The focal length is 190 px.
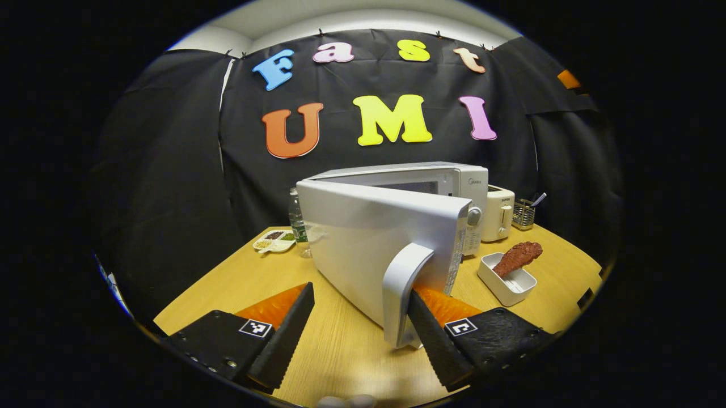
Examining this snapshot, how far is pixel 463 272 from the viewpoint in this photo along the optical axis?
0.335 meters

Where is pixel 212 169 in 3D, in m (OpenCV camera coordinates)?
(-0.718, -0.206, 0.643)

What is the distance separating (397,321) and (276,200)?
2.623 feet

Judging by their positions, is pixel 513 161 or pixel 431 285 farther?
pixel 513 161

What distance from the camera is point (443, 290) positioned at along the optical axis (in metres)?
0.121

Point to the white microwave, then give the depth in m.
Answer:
(454, 178), 0.335 m

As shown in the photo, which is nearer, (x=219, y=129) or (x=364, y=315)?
(x=364, y=315)

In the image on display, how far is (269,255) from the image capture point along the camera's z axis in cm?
50.0

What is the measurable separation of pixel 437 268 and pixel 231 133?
3.354 feet

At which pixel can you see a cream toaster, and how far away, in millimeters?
[498, 212], 397 millimeters

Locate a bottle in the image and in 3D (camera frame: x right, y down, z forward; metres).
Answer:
(295, 221), at (-0.180, 0.044, 0.468)

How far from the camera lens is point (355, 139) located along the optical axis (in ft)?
2.481

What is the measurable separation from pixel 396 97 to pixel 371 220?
83.0cm

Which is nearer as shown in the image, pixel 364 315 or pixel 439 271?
pixel 439 271

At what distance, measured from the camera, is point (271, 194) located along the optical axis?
0.777 meters

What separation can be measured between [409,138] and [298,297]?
2.697 feet

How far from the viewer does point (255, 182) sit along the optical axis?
75.6cm

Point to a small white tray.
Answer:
[510,288]

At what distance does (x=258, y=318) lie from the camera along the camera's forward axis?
77 millimetres

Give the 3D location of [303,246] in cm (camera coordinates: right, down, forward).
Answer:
(-16.2, 12.5, 48.0)

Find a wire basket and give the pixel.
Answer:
(526, 212)

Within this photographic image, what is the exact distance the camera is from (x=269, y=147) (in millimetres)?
735

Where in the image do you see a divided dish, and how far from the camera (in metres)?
(274, 241), 0.575 metres
